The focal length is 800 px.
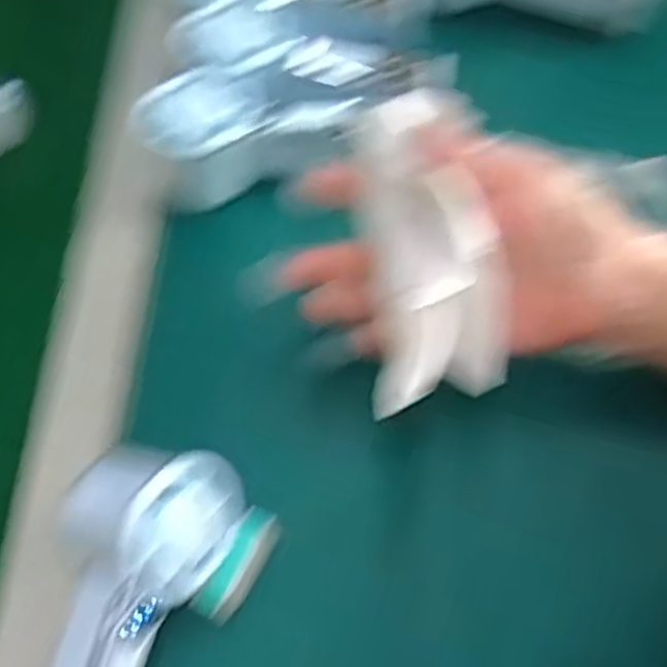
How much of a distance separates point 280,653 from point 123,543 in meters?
0.11

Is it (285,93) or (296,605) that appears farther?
(285,93)

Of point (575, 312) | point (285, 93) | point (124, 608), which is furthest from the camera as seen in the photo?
point (285, 93)

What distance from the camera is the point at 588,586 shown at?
0.39 meters

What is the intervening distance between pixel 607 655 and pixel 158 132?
0.35 meters

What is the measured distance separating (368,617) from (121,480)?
142 mm

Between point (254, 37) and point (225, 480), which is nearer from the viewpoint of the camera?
point (225, 480)

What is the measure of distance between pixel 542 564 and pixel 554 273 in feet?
0.47

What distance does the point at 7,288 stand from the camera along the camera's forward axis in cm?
61.1

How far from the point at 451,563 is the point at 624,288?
15.9cm

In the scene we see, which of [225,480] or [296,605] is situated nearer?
[225,480]

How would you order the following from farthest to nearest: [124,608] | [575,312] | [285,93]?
[285,93] > [575,312] > [124,608]

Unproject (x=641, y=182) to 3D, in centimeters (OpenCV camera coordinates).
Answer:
(13.7, -6.7, 36.1)

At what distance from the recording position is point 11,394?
2.053ft

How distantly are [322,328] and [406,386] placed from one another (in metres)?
0.06

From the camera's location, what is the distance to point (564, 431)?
391mm

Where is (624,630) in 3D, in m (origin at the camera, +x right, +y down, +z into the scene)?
(0.139, 0.142, 0.381)

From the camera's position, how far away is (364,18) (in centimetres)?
53.1

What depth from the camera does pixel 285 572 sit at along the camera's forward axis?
0.40 m

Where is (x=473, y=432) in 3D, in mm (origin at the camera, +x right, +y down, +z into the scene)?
(70, 50, 400)

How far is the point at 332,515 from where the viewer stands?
408 millimetres

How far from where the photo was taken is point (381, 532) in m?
0.41

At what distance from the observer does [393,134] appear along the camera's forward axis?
0.41 meters
